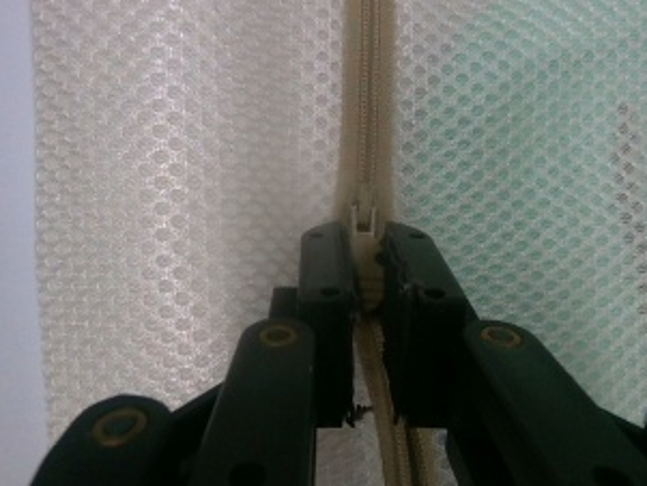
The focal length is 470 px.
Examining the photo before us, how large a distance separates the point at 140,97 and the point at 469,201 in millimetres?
89

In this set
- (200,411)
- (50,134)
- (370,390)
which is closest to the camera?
(200,411)

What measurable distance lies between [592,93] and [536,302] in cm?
5.8

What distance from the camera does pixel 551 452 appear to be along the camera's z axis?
0.162ft

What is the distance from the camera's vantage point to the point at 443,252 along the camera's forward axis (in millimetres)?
125

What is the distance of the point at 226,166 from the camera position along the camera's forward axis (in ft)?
0.399

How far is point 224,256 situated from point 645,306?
115 mm

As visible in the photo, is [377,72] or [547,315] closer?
[377,72]

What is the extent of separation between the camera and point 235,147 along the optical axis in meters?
0.122

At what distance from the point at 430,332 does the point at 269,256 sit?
0.060 m

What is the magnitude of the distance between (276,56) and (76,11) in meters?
0.051

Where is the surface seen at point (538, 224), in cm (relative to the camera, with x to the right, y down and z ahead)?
(5.7, -0.5, 12.6)

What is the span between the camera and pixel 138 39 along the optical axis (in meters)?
0.117

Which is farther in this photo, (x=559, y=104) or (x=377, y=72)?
(x=559, y=104)

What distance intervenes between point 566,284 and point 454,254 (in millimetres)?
32

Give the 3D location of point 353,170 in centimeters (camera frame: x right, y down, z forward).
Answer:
(0.7, -1.6, 10.5)

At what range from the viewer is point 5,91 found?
11.1cm

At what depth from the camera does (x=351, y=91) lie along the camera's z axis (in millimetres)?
104

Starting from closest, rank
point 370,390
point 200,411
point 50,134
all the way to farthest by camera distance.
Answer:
point 200,411 → point 370,390 → point 50,134

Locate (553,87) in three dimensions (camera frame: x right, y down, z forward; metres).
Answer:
(0.062, -0.042, 0.126)

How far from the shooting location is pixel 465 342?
7.0cm

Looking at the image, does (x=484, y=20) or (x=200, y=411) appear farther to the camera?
(x=484, y=20)

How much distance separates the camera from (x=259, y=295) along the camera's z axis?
0.401ft
